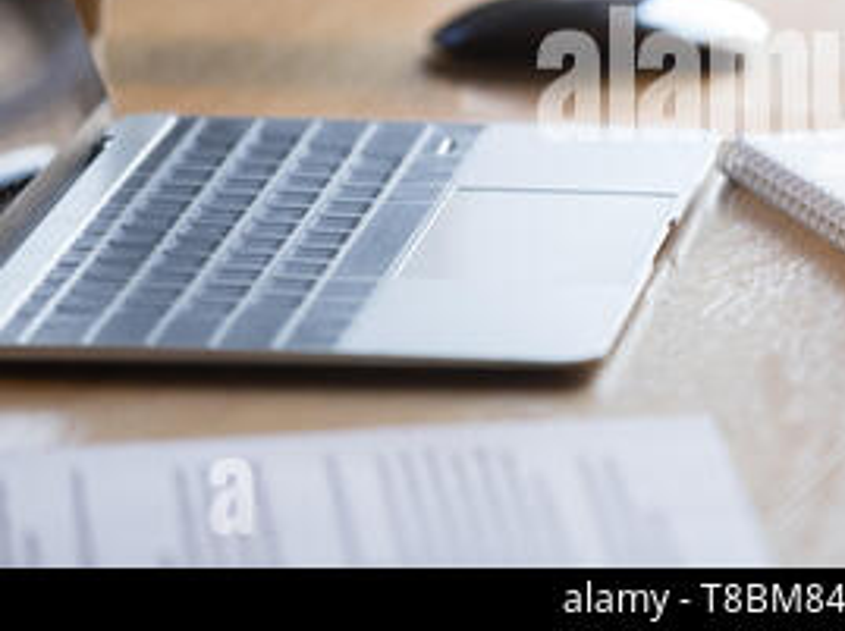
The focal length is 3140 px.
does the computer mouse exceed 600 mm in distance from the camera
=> yes
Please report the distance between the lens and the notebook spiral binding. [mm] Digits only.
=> 1034
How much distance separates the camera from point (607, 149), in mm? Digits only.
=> 1082
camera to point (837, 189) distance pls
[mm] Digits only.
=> 1030
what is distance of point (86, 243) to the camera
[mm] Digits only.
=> 996
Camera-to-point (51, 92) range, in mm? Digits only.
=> 1053
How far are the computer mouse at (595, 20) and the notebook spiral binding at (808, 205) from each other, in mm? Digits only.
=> 198
